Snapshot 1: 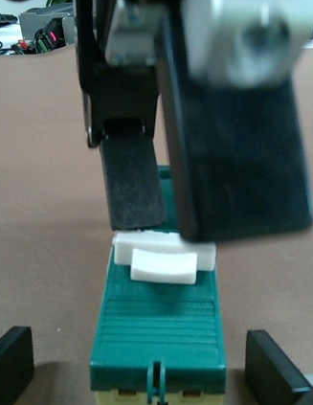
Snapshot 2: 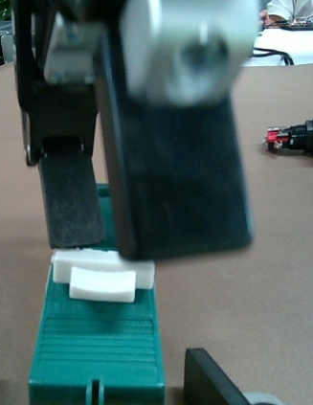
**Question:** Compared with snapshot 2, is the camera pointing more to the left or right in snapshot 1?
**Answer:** left

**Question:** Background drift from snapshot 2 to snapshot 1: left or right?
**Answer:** right

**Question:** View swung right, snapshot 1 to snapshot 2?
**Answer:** yes

